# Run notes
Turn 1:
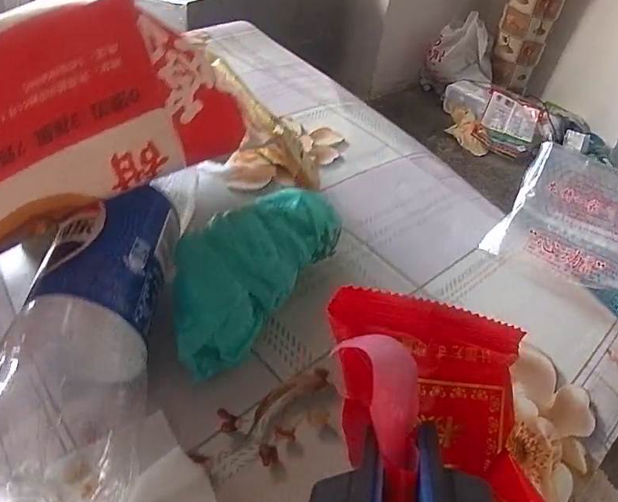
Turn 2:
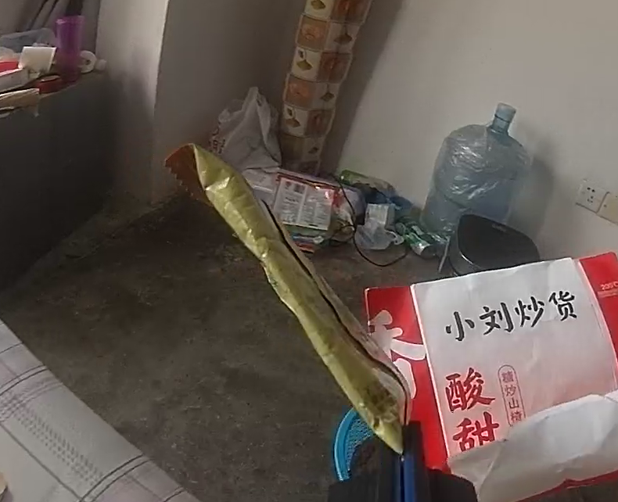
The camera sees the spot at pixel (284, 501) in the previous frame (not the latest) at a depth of 178 millimetres.
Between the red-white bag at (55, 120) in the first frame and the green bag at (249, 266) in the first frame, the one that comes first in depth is the red-white bag.
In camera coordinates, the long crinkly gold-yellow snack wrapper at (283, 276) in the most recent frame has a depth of 126 millimetres.
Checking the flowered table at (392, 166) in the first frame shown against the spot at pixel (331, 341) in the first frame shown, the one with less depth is the spot at pixel (331, 341) in the first frame shown.
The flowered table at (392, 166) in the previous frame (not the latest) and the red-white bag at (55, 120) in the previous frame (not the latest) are 255 millimetres apart.
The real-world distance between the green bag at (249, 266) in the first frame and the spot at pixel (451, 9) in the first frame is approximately 1578 millimetres.
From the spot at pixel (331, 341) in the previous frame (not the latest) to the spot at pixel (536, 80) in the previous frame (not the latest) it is 1758 millimetres.
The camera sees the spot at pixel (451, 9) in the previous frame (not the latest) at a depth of 1450 millimetres.
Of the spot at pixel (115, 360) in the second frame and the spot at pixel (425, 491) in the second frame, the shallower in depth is the spot at pixel (425, 491) in the second frame.
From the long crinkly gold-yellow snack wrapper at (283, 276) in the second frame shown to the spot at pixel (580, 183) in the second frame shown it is 1517 millimetres.
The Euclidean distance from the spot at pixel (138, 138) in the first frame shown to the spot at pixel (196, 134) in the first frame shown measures 25 millimetres.
